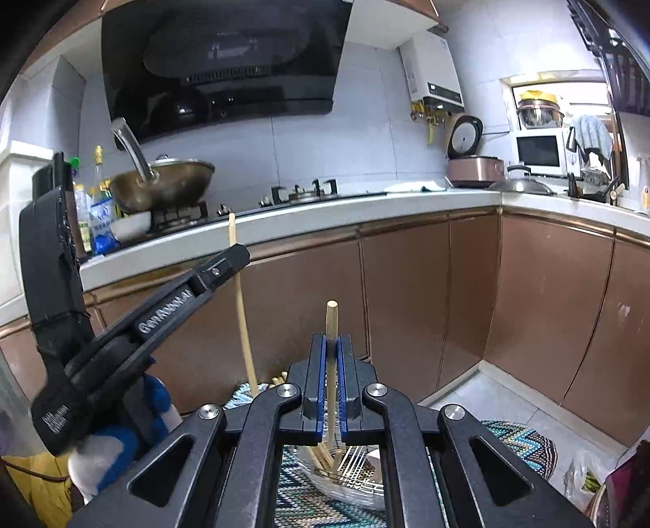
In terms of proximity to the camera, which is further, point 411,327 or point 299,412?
point 411,327

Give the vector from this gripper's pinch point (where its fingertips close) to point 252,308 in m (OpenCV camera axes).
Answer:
(-0.150, 0.024, 0.332)

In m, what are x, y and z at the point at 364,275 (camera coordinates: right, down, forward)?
(0.074, -0.001, 0.545)

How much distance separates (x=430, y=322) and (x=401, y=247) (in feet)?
0.882

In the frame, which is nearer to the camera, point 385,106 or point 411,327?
point 411,327

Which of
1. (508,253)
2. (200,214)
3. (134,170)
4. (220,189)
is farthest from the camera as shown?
(220,189)

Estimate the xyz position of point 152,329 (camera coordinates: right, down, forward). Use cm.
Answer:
(-6.9, 2.0, 7.7)

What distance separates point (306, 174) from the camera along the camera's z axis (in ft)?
3.222

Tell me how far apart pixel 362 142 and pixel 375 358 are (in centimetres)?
93.0

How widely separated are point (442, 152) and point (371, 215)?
3.588 feet

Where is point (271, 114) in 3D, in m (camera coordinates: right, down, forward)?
(-0.236, -0.640, 0.823)

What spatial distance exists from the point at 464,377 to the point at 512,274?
0.486 metres

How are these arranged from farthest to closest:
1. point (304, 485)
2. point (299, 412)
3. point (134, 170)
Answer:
point (134, 170) > point (304, 485) > point (299, 412)

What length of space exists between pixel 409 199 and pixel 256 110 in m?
0.697

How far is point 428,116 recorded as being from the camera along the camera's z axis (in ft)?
3.548

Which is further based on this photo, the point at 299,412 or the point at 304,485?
the point at 304,485

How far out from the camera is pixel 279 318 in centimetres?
48.9

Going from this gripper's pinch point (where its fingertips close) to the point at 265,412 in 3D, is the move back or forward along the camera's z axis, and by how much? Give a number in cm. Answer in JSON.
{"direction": "back", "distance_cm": 6.4}

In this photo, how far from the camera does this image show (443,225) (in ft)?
1.998

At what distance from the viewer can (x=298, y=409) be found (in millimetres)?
73

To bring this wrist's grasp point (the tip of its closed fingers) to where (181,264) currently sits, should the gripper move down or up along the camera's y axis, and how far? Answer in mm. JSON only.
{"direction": "up", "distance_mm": 57}

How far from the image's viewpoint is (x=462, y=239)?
2.161 ft

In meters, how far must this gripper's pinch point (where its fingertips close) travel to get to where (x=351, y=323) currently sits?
0.445

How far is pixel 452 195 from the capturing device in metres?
0.587

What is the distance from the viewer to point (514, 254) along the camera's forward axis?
2.330 feet

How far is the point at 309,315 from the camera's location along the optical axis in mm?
516

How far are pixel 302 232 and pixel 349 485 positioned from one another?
406 mm
